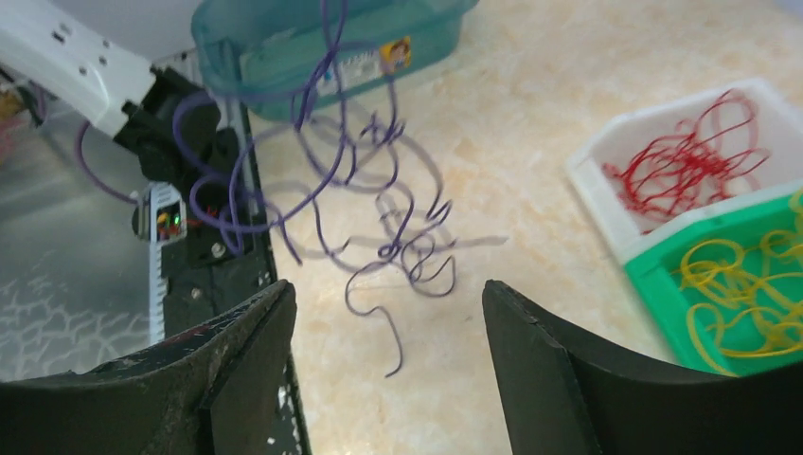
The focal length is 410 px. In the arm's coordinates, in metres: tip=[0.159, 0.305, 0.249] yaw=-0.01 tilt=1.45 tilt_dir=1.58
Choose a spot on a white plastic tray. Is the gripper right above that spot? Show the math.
White plastic tray: at (633, 128)
Spot straight below the gripper: (425, 407)
Offset right in the picture: about 0.207 m
Offset up in the picture: about 0.224 m
Picture right, in the arm's axes = (cos(yaw), sin(yaw)) = (cos(-0.01), sin(-0.01)) = (1.000, -0.010)
Picture up, in the arm's axes = (-sin(yaw), cos(yaw)) = (0.010, 1.000)
Move = offset right * picture right + offset up * picture up = 0.207 * (1.000, -0.010) + 0.224 * (0.010, 1.000) = (0.209, 0.222) m
Goal = tip + move = (0.159, 0.305) + (0.209, 0.222) = (0.368, 0.527) m
Distance to move = sqrt(0.209^2 + 0.222^2) = 0.305 m
Lined up (within 0.02 m)? 0.305 >= 0.02, so no
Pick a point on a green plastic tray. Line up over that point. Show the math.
Green plastic tray: at (742, 225)
Spot straight below the gripper: (425, 407)
Offset right in the picture: about 0.252 m
Offset up in the picture: about 0.110 m
Picture right, in the arm's axes = (cos(yaw), sin(yaw)) = (cos(-0.01), sin(-0.01)) = (1.000, -0.010)
Picture up, in the arm's axes = (-sin(yaw), cos(yaw)) = (0.010, 1.000)
Move = offset right * picture right + offset up * picture up = 0.252 * (1.000, -0.010) + 0.110 * (0.010, 1.000) = (0.253, 0.107) m
Goal = tip + move = (0.159, 0.305) + (0.253, 0.107) = (0.412, 0.412) m
Distance to move = sqrt(0.253^2 + 0.107^2) = 0.275 m
Lined up before moving (within 0.02 m)? 0.275 >= 0.02, so no
